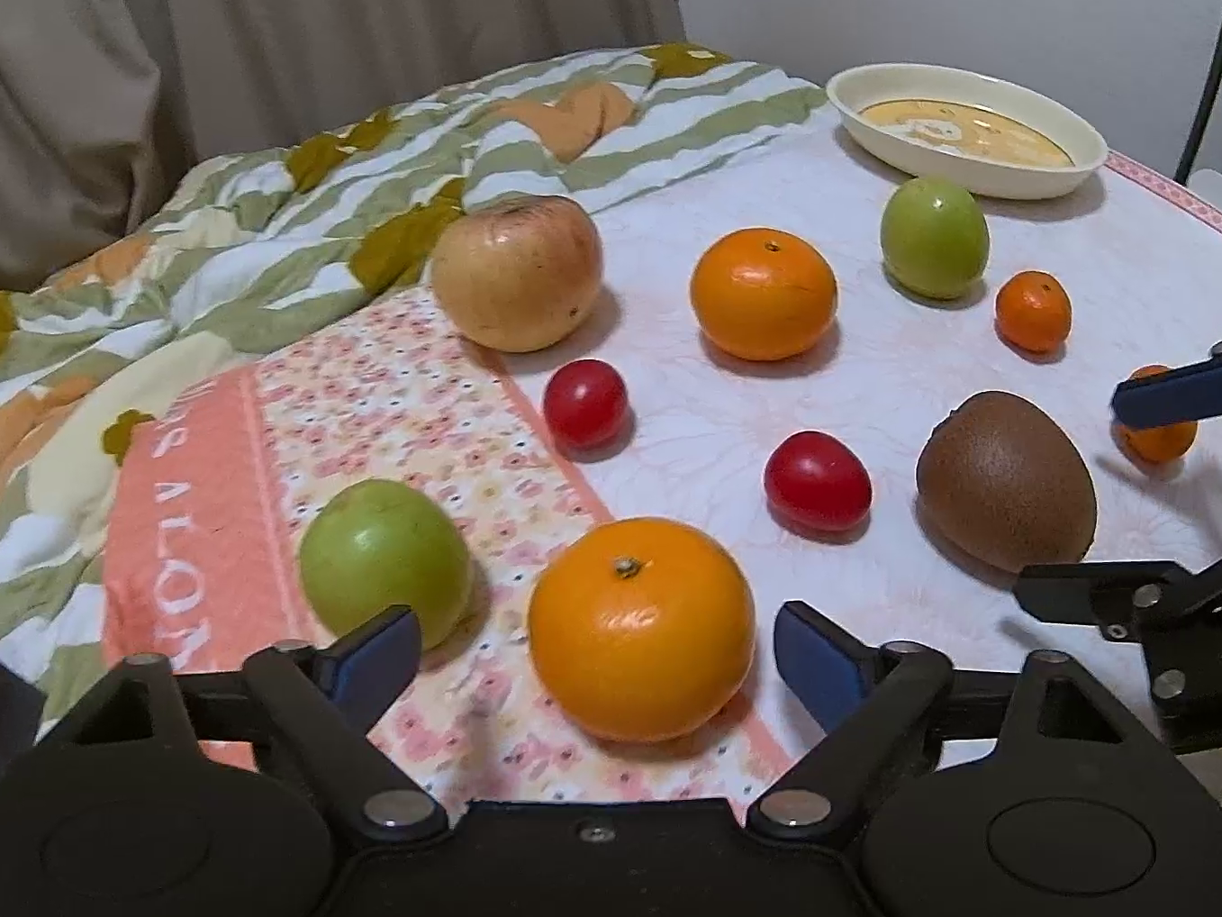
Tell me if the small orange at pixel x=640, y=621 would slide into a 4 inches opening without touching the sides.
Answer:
yes
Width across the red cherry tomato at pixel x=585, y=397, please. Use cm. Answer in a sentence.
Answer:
The physical width of the red cherry tomato at pixel x=585, y=397 comes out to 3 centimeters.
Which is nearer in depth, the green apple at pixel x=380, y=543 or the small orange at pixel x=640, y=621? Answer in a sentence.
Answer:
Between the green apple at pixel x=380, y=543 and the small orange at pixel x=640, y=621, the one more in the foreground is the small orange.
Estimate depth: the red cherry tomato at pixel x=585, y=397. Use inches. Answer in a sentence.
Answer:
The red cherry tomato at pixel x=585, y=397 appears at a camera distance of 9 inches.
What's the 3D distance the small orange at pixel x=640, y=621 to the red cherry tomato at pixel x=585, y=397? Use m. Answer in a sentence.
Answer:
The direct distance between the small orange at pixel x=640, y=621 and the red cherry tomato at pixel x=585, y=397 works out to 0.10 meters.
